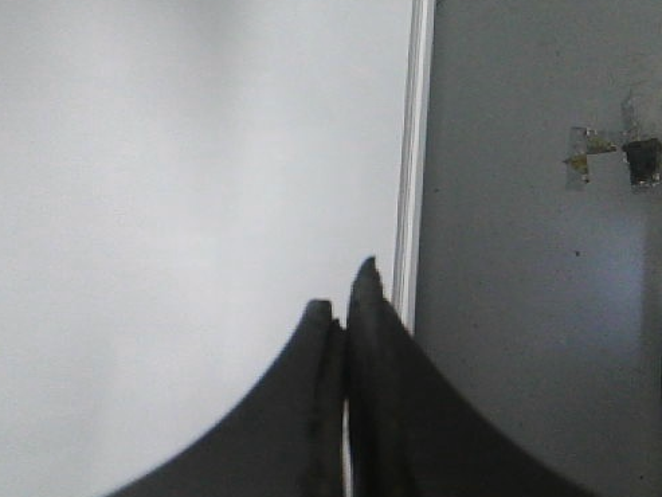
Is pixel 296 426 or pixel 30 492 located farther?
pixel 30 492

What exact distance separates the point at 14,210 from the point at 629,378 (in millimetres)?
906

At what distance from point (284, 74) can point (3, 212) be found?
0.140 metres

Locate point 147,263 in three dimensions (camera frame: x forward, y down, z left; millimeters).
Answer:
(297, 7, 81)

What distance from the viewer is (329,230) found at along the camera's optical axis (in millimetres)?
345

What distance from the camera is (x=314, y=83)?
0.334 meters

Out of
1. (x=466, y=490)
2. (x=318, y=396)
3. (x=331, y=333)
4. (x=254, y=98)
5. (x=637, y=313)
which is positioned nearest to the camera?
(x=466, y=490)

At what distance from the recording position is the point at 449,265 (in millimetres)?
1066

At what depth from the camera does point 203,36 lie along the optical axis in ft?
0.991

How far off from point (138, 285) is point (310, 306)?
183 mm

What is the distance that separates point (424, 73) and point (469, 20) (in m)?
0.767

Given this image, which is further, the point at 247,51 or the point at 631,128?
the point at 631,128

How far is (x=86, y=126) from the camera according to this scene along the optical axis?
0.280 m

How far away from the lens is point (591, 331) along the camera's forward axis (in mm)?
981

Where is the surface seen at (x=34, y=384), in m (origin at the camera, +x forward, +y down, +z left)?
(0.279, 0.055, 0.120)

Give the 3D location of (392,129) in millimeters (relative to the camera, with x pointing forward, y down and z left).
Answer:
(365, -67, -35)

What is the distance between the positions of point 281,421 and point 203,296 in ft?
0.769

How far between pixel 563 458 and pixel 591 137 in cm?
48.1

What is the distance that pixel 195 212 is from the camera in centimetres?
30.5

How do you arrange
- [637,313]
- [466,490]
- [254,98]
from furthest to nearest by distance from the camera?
[637,313] > [254,98] > [466,490]

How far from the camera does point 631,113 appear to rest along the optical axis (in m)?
0.984

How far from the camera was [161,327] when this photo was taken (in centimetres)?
30.2
